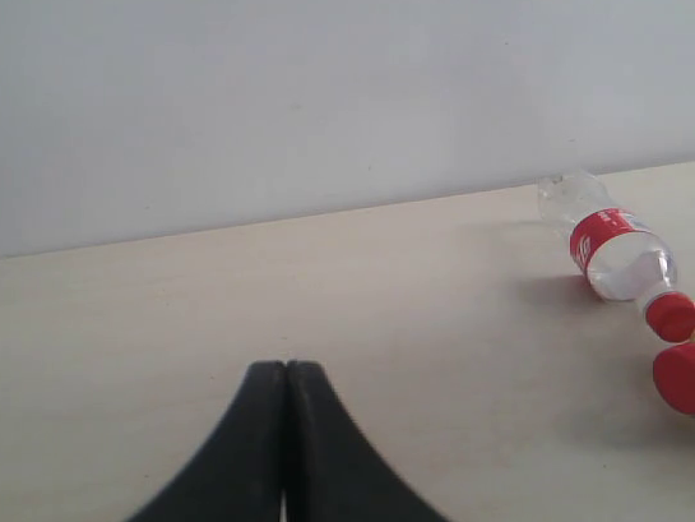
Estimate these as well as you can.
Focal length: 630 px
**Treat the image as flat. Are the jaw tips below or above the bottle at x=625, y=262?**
below

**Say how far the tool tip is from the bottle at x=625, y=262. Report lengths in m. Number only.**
0.439

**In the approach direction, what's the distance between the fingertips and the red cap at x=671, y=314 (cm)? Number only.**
25.7

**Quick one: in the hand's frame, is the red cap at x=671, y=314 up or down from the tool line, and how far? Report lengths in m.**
down by 0.112

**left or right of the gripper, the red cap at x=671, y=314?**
right

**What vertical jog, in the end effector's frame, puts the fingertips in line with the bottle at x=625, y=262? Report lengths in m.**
down by 0.110

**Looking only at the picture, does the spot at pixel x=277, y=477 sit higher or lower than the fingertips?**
lower

